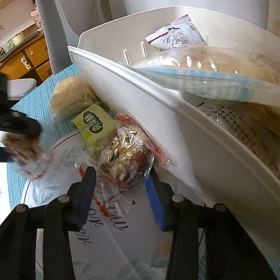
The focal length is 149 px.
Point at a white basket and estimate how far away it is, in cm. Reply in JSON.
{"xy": [144, 100], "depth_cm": 7.9}
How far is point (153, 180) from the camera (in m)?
0.10
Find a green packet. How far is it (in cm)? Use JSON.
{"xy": [95, 125], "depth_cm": 16.3}
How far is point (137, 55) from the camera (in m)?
0.23
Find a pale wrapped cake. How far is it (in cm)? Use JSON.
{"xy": [71, 98], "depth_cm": 18.2}
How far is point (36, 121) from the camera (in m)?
0.14
